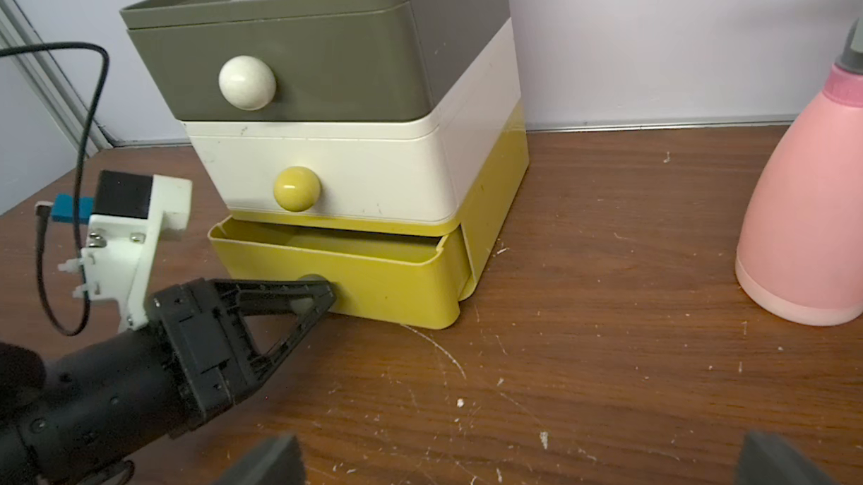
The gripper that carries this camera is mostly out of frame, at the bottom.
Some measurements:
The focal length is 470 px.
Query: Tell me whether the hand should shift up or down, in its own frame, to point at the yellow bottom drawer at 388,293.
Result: Down.
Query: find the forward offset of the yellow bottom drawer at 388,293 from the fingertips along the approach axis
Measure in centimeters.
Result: 21.2 cm.
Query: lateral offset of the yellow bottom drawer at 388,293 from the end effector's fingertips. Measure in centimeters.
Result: 8.4 cm to the left.
